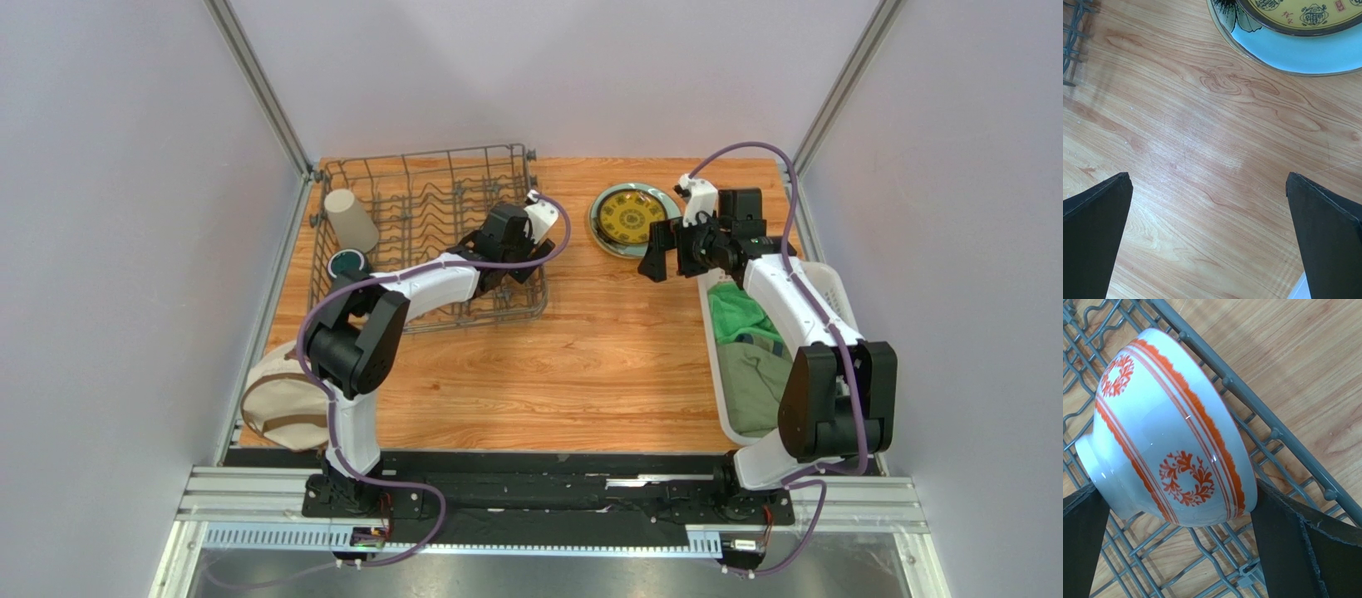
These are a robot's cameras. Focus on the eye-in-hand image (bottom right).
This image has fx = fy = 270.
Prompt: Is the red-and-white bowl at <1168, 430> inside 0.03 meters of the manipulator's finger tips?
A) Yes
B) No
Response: B) No

